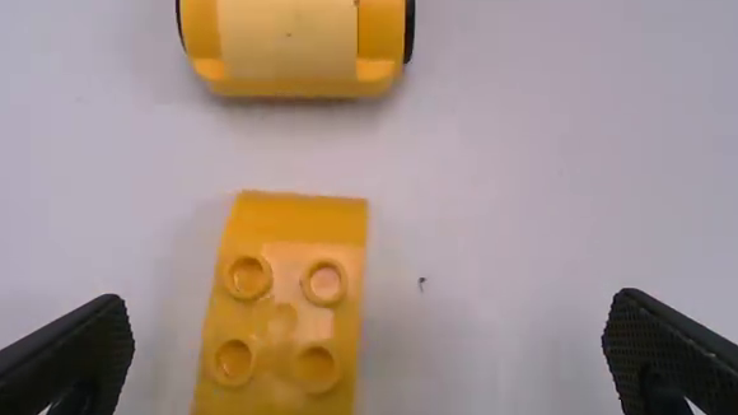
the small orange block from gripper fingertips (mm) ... 18
